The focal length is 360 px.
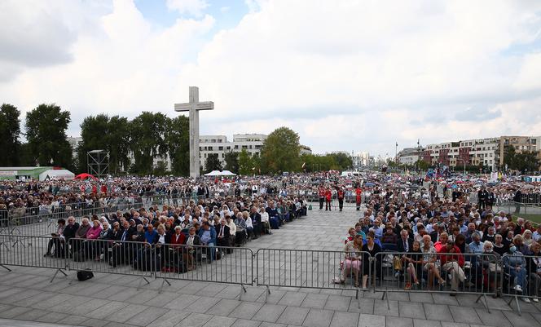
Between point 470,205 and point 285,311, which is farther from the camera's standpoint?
point 470,205

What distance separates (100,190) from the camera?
33562 mm

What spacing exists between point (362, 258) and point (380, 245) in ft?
5.04

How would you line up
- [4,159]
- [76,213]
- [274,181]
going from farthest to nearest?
1. [4,159]
2. [274,181]
3. [76,213]

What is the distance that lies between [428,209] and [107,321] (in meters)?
13.1

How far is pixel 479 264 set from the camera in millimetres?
7332

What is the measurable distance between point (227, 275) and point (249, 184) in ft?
84.7

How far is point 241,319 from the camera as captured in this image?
6.41m

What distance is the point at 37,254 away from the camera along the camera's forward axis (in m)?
11.7

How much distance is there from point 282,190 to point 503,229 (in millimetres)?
20486

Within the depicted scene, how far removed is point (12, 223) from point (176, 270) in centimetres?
1137

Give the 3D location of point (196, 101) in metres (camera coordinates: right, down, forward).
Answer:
(-9.15, -7.68, 44.19)

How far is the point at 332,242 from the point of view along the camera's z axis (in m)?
13.4

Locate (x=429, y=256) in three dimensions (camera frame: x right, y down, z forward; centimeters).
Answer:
(334, 195, 748)

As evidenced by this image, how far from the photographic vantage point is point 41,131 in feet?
225

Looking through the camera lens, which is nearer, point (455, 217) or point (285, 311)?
point (285, 311)

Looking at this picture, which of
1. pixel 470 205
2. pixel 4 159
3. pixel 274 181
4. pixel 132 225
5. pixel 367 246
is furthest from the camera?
pixel 4 159

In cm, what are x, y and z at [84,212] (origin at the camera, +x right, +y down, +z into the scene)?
(-1053, 276, 2014)

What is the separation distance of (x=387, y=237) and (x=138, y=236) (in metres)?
6.82

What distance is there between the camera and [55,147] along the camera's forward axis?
69.6 metres

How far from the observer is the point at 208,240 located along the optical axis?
1066 cm

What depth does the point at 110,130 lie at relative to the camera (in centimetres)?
7888

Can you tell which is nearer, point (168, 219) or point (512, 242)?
point (512, 242)
